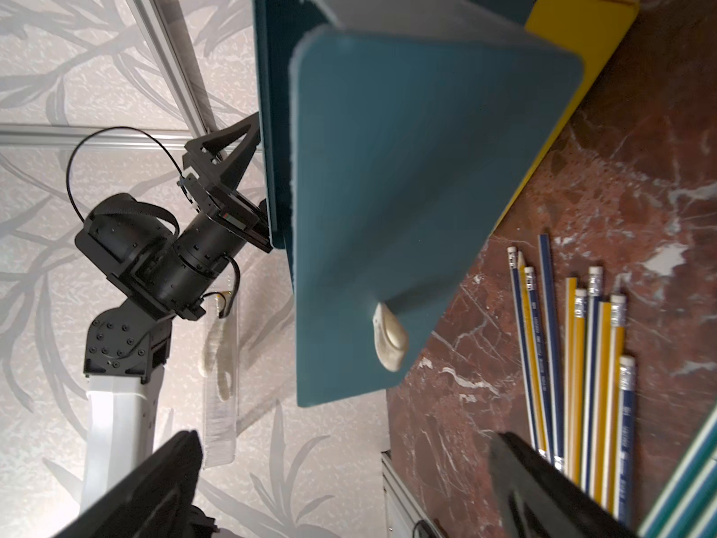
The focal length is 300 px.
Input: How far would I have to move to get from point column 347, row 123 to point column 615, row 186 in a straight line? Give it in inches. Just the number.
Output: 8.9
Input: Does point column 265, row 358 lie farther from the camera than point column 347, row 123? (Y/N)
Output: Y
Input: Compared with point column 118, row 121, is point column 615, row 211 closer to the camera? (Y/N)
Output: Y
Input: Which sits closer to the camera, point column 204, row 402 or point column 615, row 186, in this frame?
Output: point column 615, row 186
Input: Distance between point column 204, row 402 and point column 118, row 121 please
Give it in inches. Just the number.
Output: 23.6
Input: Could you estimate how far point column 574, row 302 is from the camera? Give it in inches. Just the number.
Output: 9.4
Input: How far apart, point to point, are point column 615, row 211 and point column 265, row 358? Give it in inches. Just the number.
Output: 26.4
